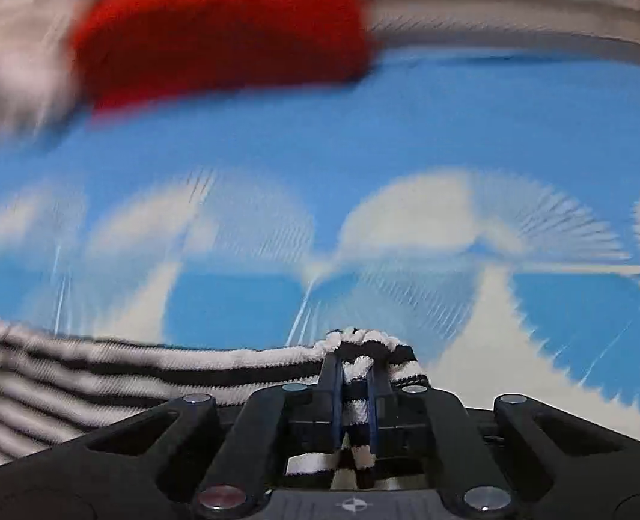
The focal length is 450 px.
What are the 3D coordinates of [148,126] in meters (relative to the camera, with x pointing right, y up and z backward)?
(-0.318, 0.243, -0.758)

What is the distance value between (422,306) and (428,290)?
18mm

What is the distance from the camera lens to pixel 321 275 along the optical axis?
1.312 ft

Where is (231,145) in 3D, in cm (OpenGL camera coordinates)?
(-13.0, 16.5, -62.8)

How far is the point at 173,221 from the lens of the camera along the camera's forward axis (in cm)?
50.3

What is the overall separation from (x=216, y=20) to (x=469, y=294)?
0.612 m

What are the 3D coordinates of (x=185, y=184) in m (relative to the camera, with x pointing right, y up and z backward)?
(-0.177, 0.097, -0.563)

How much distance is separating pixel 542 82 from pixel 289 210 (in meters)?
0.544

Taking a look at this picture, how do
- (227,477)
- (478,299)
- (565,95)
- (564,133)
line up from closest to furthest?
1. (227,477)
2. (478,299)
3. (564,133)
4. (565,95)

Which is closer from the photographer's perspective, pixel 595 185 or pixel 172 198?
pixel 595 185

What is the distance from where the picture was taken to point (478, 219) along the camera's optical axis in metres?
0.426

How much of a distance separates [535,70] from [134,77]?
0.773m

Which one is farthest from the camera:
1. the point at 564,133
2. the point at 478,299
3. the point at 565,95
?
the point at 565,95

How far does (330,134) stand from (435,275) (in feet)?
1.019

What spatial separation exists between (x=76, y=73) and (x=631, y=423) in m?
1.012

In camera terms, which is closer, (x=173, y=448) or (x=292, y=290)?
(x=173, y=448)

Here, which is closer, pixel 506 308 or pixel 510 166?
pixel 506 308

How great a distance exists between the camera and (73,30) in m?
0.757

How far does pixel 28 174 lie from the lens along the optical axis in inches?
28.34

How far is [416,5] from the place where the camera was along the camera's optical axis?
1050mm

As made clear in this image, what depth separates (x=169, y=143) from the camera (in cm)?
67.7

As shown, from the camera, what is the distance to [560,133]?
21.27 inches

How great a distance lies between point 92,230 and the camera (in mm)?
520
